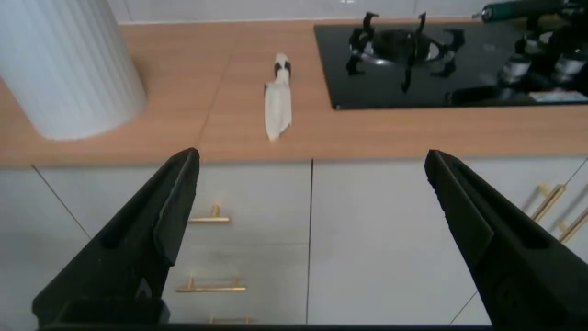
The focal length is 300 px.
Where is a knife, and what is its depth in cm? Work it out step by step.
Pixel: (278, 108)
Edge pixels: (264, 97), (291, 97)
Apparent size = 291 - 264 = 27 px
Real size ≈ 4.3 cm
Depth = focal length · real size / apparent size = 300 · 4.3 / 27 = 47.8 cm
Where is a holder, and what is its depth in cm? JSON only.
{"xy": [63, 63], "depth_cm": 35.2}
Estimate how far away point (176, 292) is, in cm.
71.7
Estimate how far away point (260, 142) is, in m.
0.403
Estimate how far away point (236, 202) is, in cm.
48.7
